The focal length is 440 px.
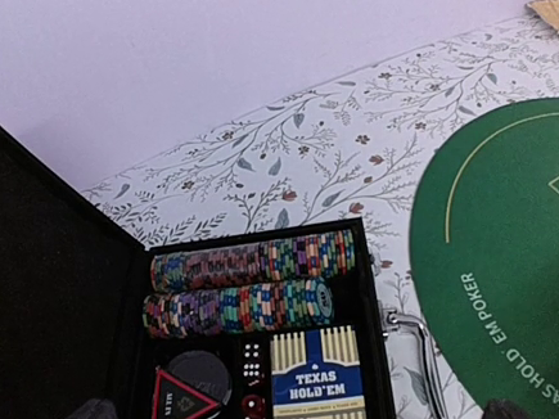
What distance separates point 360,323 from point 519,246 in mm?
172

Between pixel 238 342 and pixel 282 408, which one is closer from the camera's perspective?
pixel 282 408

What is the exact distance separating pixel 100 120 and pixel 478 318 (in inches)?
18.34

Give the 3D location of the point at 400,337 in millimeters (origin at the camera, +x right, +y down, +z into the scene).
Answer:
(97, 104, 335)

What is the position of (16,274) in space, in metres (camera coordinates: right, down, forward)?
(-0.193, 0.047, 0.279)

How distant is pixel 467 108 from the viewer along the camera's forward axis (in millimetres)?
511

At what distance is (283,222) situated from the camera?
44.2 cm

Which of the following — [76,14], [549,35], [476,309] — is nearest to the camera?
[476,309]

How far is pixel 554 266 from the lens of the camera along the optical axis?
33.9 centimetres

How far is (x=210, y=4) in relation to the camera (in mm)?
469

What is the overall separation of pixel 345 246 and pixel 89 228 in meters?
0.224

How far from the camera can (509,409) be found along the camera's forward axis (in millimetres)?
81

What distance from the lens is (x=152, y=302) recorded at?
351mm

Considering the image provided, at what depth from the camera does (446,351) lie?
0.315m

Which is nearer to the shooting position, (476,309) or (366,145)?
(476,309)

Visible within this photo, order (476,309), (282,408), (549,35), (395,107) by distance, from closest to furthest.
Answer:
(282,408)
(476,309)
(395,107)
(549,35)

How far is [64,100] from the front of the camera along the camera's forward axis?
46.6cm

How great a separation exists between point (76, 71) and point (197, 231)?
0.234 metres

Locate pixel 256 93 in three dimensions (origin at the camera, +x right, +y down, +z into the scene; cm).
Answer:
(-3.1, -15.6, 57.3)

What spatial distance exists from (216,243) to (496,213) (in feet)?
0.886

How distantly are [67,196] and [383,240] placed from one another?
0.289m

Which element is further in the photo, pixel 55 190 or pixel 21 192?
pixel 55 190

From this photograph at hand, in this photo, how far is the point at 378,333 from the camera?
30.9cm
